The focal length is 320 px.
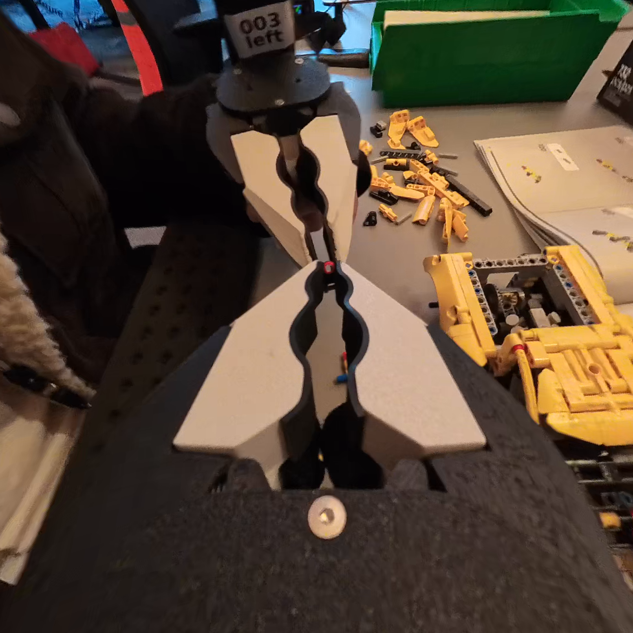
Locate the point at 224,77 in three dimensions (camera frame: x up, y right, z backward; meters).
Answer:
(0.153, -0.058, -0.195)

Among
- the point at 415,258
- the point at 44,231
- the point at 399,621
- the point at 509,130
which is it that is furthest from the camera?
the point at 509,130

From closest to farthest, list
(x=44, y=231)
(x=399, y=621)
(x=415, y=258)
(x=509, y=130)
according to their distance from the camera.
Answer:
(x=399, y=621)
(x=44, y=231)
(x=415, y=258)
(x=509, y=130)

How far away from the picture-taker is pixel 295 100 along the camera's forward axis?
0.183 metres

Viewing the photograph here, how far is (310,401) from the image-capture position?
0.077 meters

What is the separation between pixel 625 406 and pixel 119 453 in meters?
0.210

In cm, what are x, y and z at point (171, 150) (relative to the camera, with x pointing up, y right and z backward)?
(16.3, -13.9, -30.6)

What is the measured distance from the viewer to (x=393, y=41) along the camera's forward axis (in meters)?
0.373

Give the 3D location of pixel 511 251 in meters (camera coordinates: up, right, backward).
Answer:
(0.064, 0.188, -0.290)

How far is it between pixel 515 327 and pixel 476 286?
0.125 feet

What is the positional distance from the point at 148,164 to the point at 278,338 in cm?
32.4

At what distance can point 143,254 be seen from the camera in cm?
37.8

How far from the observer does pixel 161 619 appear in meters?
0.044

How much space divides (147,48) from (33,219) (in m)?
2.219

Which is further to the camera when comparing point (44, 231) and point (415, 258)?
point (415, 258)

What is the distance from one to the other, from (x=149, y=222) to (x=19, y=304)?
0.763 feet

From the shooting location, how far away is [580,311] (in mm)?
204

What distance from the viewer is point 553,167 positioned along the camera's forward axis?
34.1cm

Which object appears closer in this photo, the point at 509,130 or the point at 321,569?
the point at 321,569

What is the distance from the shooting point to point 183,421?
0.072 meters

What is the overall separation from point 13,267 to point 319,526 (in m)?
0.225

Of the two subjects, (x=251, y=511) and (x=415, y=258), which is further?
(x=415, y=258)

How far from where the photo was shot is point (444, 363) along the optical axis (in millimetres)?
82
